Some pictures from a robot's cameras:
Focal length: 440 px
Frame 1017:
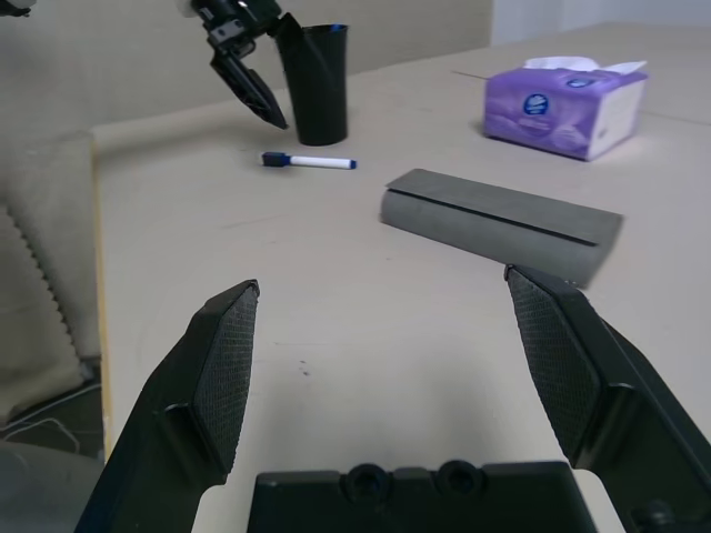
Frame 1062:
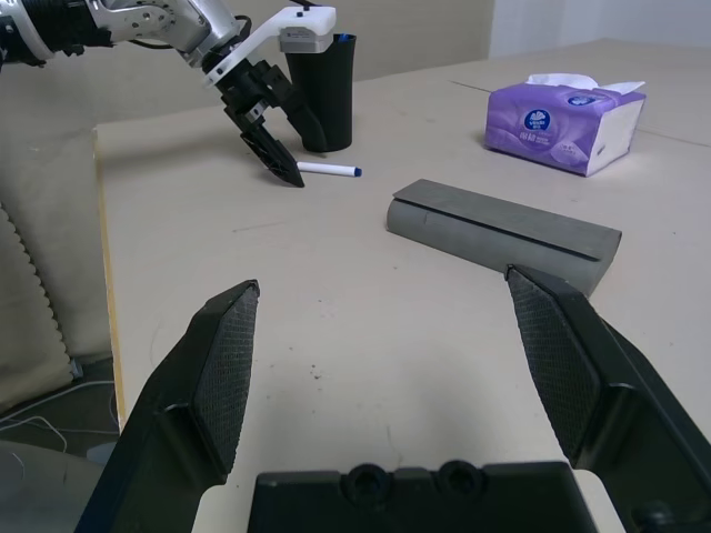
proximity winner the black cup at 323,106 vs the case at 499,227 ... the case
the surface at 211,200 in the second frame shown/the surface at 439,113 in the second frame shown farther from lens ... the surface at 439,113 in the second frame shown
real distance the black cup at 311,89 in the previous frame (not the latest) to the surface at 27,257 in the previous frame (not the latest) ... 92.4cm
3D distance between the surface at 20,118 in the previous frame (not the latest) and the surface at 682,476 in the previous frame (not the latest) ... 119.8cm
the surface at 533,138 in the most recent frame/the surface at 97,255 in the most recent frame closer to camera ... the surface at 533,138 in the most recent frame
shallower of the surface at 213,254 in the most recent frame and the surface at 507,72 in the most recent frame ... the surface at 213,254 in the most recent frame
